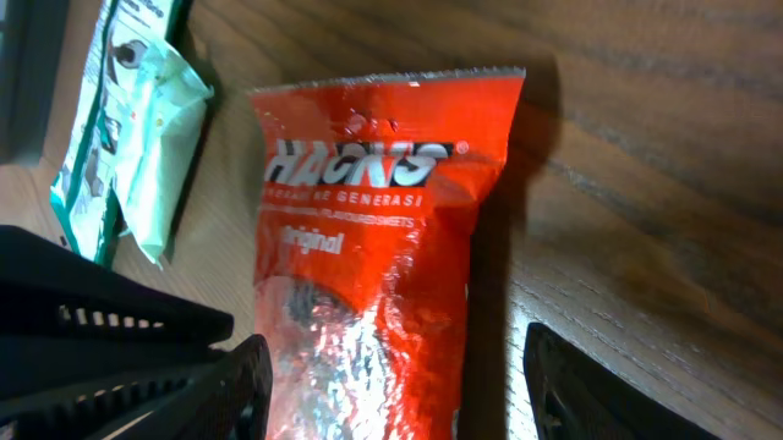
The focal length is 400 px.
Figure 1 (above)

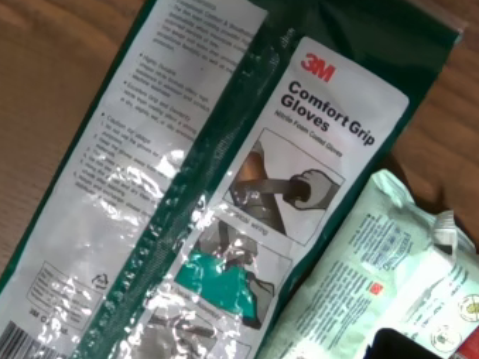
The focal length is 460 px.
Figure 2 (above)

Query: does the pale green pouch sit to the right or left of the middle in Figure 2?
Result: right
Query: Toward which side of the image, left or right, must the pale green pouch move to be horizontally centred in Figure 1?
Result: right
